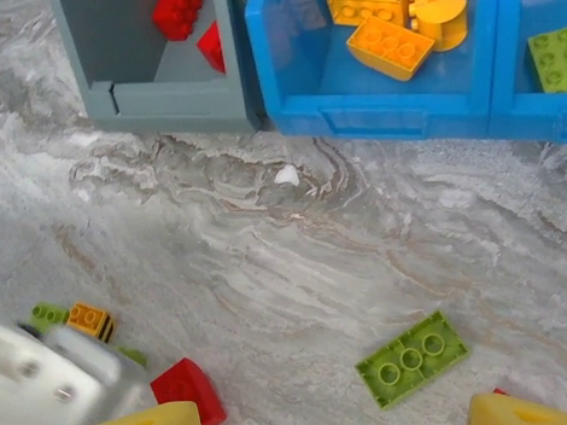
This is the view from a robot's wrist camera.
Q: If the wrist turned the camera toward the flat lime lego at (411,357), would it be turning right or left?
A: right
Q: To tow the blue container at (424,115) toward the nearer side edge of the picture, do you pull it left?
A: no
